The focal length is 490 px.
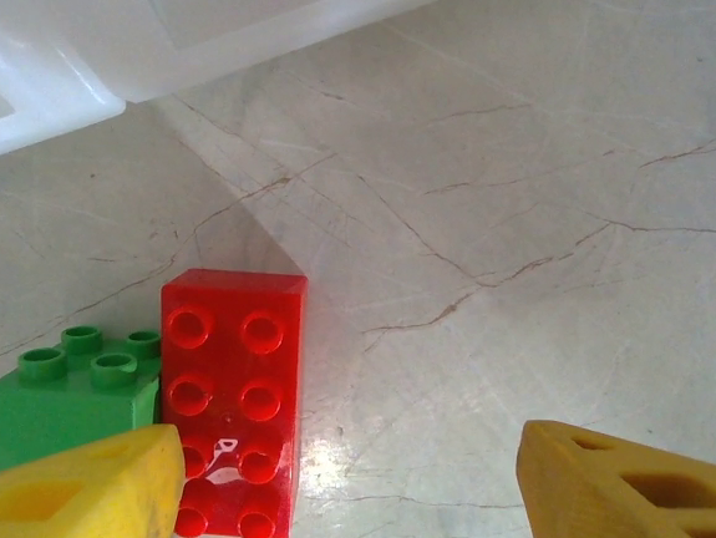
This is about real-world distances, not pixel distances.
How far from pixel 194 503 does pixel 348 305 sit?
60 millimetres

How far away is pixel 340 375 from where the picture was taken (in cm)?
13.2

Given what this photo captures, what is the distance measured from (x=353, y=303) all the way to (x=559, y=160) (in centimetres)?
6.3

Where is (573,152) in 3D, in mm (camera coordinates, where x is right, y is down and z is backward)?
(53, -29, -121)

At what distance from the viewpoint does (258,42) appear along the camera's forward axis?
0.084m

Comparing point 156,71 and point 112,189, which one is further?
point 112,189

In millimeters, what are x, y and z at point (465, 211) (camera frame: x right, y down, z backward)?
(27, -15, -124)

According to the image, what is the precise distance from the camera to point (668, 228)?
0.125 meters

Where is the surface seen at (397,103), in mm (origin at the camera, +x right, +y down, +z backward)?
(10, -40, -118)

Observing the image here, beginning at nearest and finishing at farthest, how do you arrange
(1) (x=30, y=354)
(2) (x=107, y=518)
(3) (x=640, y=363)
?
(2) (x=107, y=518) < (1) (x=30, y=354) < (3) (x=640, y=363)

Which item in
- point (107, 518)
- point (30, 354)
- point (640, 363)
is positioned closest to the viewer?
point (107, 518)

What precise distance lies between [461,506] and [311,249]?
8.5cm

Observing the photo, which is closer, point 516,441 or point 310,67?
point 310,67

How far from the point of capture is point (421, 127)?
4.70 inches

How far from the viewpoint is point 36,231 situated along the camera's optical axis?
0.123m

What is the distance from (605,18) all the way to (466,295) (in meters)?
0.073

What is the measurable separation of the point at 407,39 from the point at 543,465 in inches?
3.75

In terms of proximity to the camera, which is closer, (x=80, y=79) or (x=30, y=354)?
(x=80, y=79)

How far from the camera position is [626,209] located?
124 millimetres

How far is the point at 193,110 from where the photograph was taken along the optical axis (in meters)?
0.118

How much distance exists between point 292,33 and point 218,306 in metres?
0.057

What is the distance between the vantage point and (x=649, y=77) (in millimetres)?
118

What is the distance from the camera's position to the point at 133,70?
0.082 m
